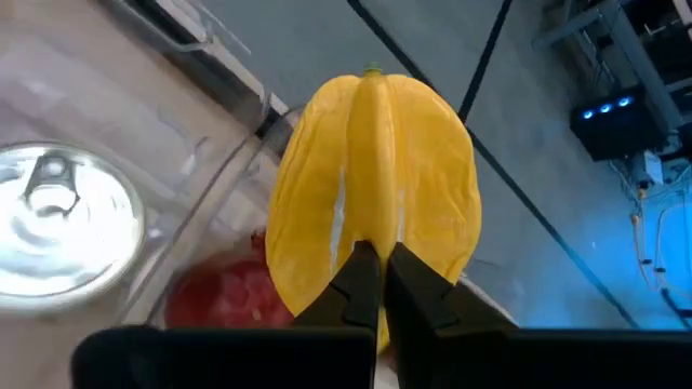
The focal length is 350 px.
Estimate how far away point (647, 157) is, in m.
3.40
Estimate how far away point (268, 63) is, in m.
1.33
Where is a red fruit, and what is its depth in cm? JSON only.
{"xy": [222, 295], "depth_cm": 17.1}
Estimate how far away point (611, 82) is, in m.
3.10
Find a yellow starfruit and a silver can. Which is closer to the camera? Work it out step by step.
Yellow starfruit: at (373, 195), depth: about 10.5 cm
Silver can: at (60, 228), depth: about 17.3 cm
Compare the depths: 10.5 < 17.3
Closer: yellow starfruit
